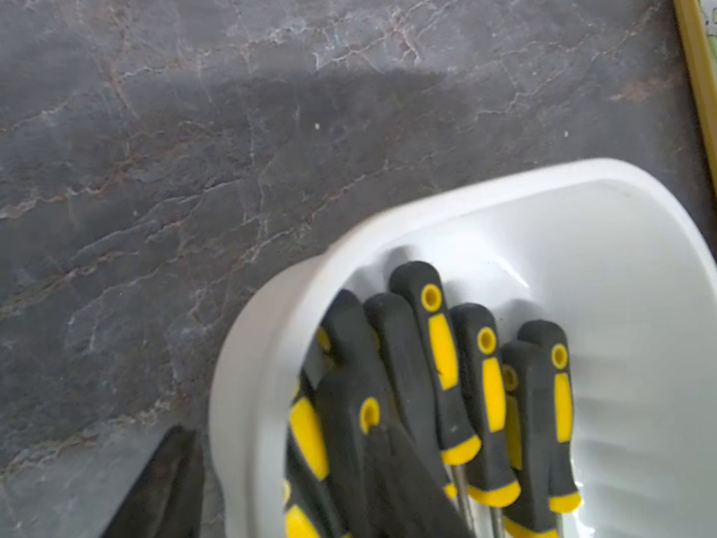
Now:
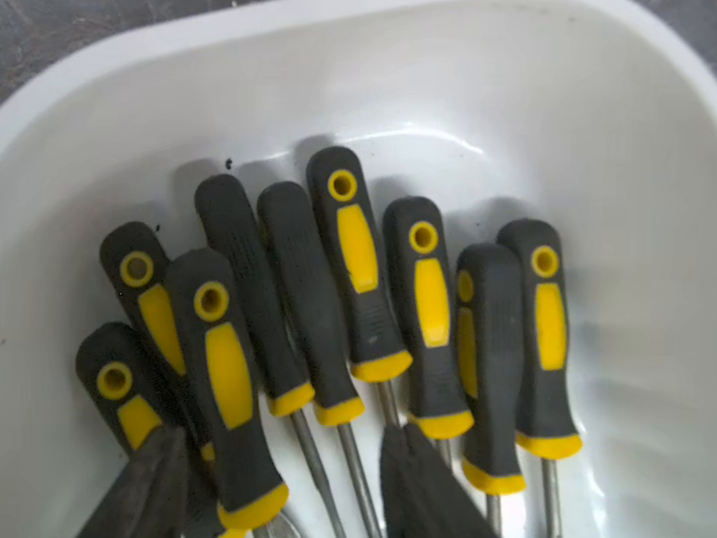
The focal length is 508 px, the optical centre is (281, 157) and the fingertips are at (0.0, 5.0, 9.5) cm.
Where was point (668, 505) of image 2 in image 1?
[642, 534]
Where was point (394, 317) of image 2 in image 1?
[464, 407]
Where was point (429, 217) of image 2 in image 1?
[489, 323]
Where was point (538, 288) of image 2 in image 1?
[556, 377]
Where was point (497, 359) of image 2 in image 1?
[536, 437]
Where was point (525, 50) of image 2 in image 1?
[581, 208]
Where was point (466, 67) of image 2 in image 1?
[520, 215]
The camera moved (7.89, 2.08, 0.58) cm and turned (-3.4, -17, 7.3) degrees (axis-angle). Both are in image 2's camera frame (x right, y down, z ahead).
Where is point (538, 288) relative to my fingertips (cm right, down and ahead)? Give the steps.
Match in image 1: (556, 377)
Lens distortion: small
Without the rotation = (556, 377) rotated by (3.4, 17, -7.3) degrees = (818, 338)
Parallax in x = 818 − 538 = 280 px
Pixels from centre = 818 − 281 = 537 px
Depth = (focal length × move right − pixels from centre × move ahead) / parallax = (508 × 7.89 − 537 × 0.58) / 280 = (4008.12 − 311.46) / 280 = 3696.66 / 280 = 13.2 cm
Right of the camera ≈ 6.7 cm
Down from the camera ≈ 3.2 cm
From the fingertips = (right, down, depth) − fingertips = (6.7, 3.2, 13.2) − (0.0, 5.0, 9.5) = (6.7, -1.8, 3.7) cm
If I closed now, would that point be between the fingertips? no
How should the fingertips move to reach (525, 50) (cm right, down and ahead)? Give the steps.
Match in image 1: (581, 208)
Lens distortion: small
Without the rotation = (581, 208) rotated by (3.4, 17, -7.3) degrees = (839, 127)
Parallax in x = 839 − 525 = 314 px
Pixels from centre = 839 − 281 = 558 px
Depth = (focal length × move right − pixels from centre × move ahead) / parallax = (508 × 7.89 − 558 × 0.58) / 314 = (4008.12 − 323.64) / 314 = 3684.48 / 314 = 11.7 cm
Right of the camera ≈ 5.7 cm
Down from the camera ≈ -2.3 cm
From the fingertips = (right, down, depth) − fingertips = (5.7, -2.3, 11.7) − (0.0, 5.0, 9.5) = (5.7, -7.3, 2.2) cm
If I closed now, would that point be between the fingertips? no
